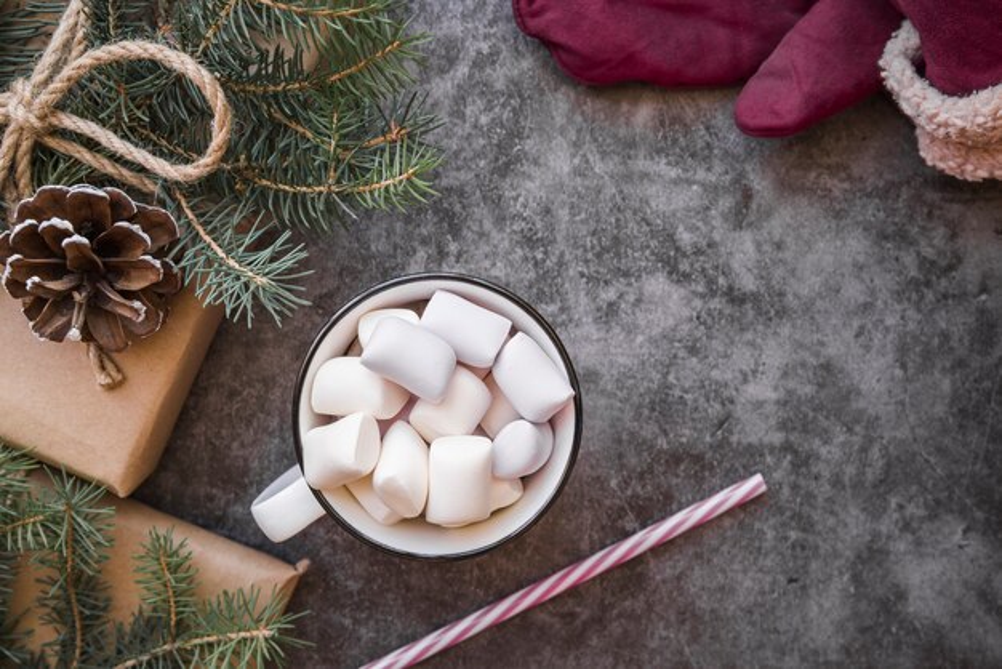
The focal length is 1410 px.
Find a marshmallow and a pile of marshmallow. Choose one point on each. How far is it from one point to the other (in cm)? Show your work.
Marshmallow: pixel (354, 391), depth ~ 42.1 cm
Pile of marshmallow: pixel (434, 415), depth ~ 42.3 cm
Difference across the image ~ 2.5 cm
Depth difference = 42.3 - 42.1 = 0.2 cm
Distance = sqrt(difference across the image**2 + depth difference**2) = sqrt(2.5**2 + 0.2**2) = 2.5 cm
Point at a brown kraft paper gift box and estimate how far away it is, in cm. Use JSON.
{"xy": [204, 551], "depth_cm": 47.3}
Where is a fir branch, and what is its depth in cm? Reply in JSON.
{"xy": [242, 264], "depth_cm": 41.1}
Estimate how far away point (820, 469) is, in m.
0.50
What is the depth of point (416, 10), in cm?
50.0
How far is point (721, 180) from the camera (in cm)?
49.9
